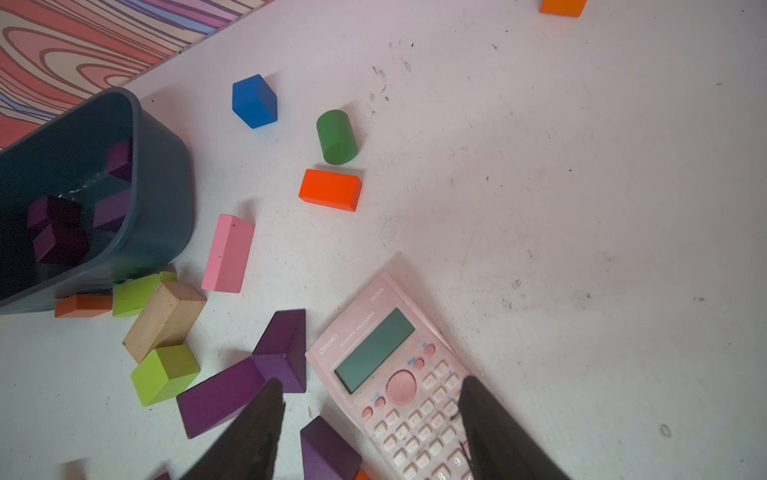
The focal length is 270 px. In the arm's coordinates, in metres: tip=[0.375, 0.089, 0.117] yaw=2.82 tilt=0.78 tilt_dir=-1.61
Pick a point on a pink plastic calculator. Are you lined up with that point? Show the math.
Pink plastic calculator: at (373, 349)
Where the gripper would land if lowered straight down: (408, 360)
Gap right in the picture ≈ -0.024 m
Gap up in the picture ≈ 0.007 m
Picture right, in the arm's axes = (cos(yaw), sin(yaw)) = (cos(2.82), sin(2.82)) = (-0.949, 0.316)
Picture up, in the arm's axes = (-sin(yaw), cos(yaw)) = (-0.316, -0.949)
Move = gap right * picture right + gap up * picture up = -0.024 * (-0.949, 0.316) + 0.007 * (-0.316, -0.949) = (0.021, -0.014) m
Target = tip + move = (0.375, 0.089) + (0.021, -0.014) = (0.396, 0.075) m
Distance to move = sqrt(0.021^2 + (-0.014)^2) = 0.025 m
Lined up (within 0.02 m)? 0.025 >= 0.02, so no
